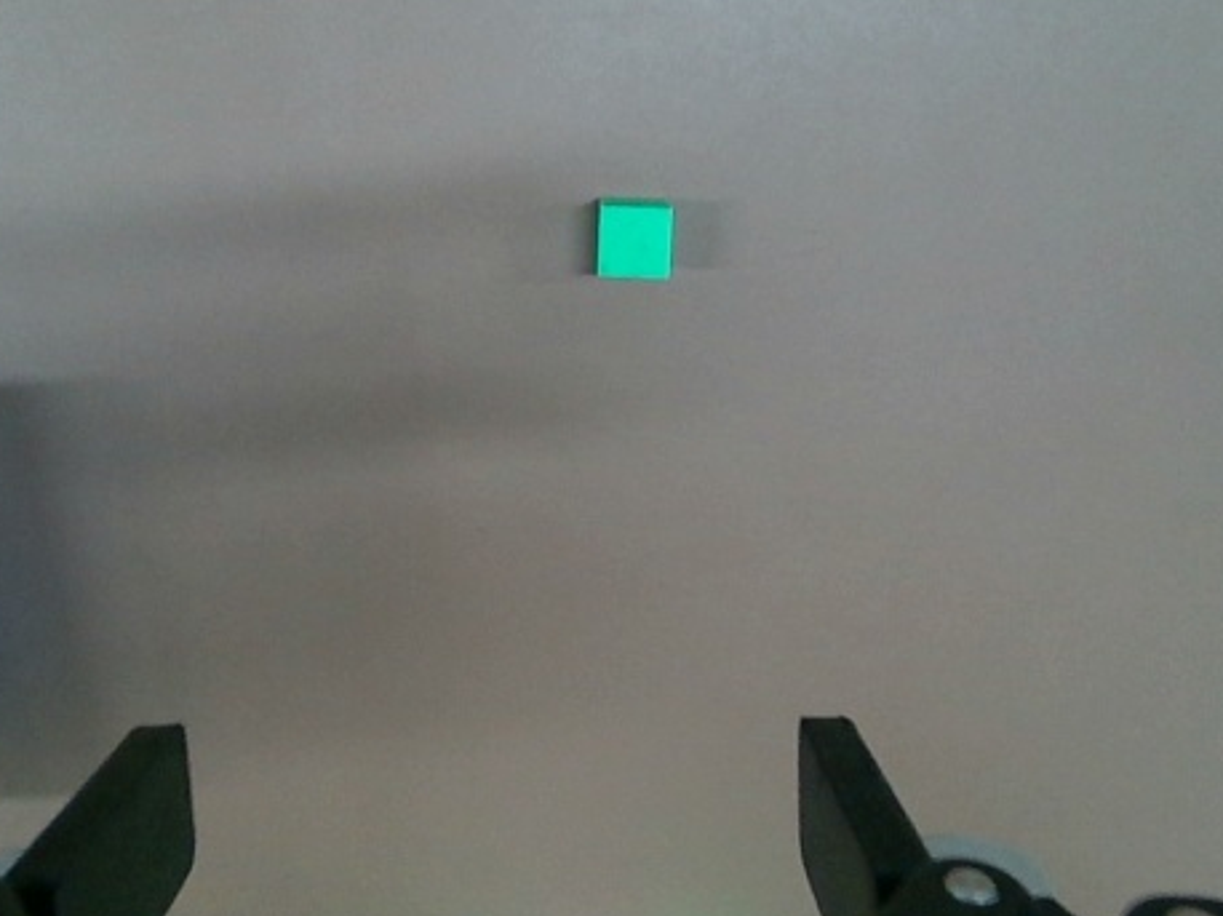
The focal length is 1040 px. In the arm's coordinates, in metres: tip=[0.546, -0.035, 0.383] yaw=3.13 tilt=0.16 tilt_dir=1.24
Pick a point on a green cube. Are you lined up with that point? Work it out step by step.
Green cube: at (634, 241)
Where the gripper would land: (573, 276)
Offset right in the image: about 0.031 m
Offset up in the image: about 0.022 m
Image right, in the arm's axes = (cos(yaw), sin(yaw)) = (cos(3.13), sin(3.13)) = (-1.000, 0.012)
Image up, in the arm's axes = (-sin(yaw), cos(yaw)) = (-0.012, -1.000)
Move = offset right * image right + offset up * image up = 0.031 * (-1.000, 0.012) + 0.022 * (-0.012, -1.000) = (-0.031, -0.022) m
New position = tip + move = (0.546, -0.035) + (-0.031, -0.022) = (0.515, -0.057) m
Distance to move = sqrt((-0.031)^2 + (-0.022)^2) = 0.038 m
Lined up (within 0.02 m)? 0.038 >= 0.02, so no
